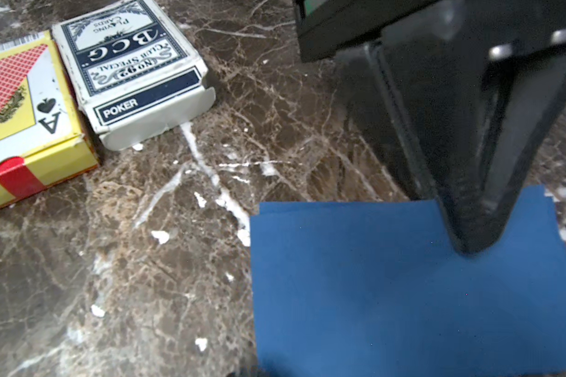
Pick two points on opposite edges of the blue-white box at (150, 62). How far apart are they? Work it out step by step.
Real span ~ 6.5 cm
Edge pixels: (76, 91), (193, 47)
Apparent span = sqrt((193 - 76)**2 + (91 - 47)**2) = 125 px
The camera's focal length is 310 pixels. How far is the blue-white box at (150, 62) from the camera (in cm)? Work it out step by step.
Distance from the camera = focal length * real span / apparent span = 310 * 6.5 / 125 = 16.1 cm
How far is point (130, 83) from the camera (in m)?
0.159
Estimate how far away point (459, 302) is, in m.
0.108
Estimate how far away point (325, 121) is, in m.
0.163
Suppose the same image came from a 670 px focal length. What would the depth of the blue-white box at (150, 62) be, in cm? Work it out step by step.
Distance from the camera = focal length * real span / apparent span = 670 * 6.5 / 125 = 34.8 cm
